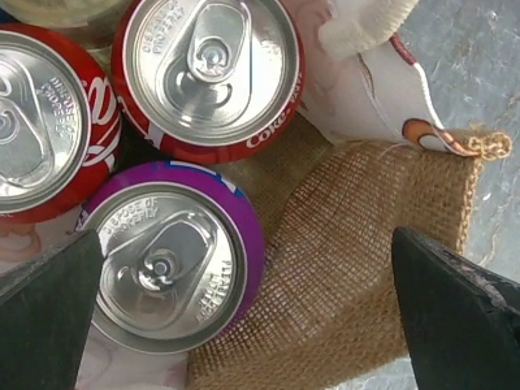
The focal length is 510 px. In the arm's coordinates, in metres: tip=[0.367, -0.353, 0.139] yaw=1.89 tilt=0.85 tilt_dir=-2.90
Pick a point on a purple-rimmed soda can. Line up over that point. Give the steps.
Purple-rimmed soda can: at (167, 256)
Spot straight below the gripper: (240, 231)
Offset right in the picture ≈ -0.022 m
Offset up in the picture ≈ -0.006 m
Picture right, in the arm's axes = (cos(yaw), sin(yaw)) = (cos(1.89), sin(1.89)) = (-0.314, 0.949)
Picture up, in the arm's axes = (-sin(yaw), cos(yaw)) = (-0.949, -0.314)
Move = offset right × picture right + offset up × picture up = -0.022 × (-0.314, 0.949) + (-0.006) × (-0.949, -0.314) = (0.013, -0.019) m
New position = tip + move = (0.367, -0.353) + (0.013, -0.019) = (0.380, -0.372) m
Distance to move = √(0.013² + (-0.019)²) = 0.023 m
Already lined up (within 0.02 m)? 0.023 ≥ 0.02, so no
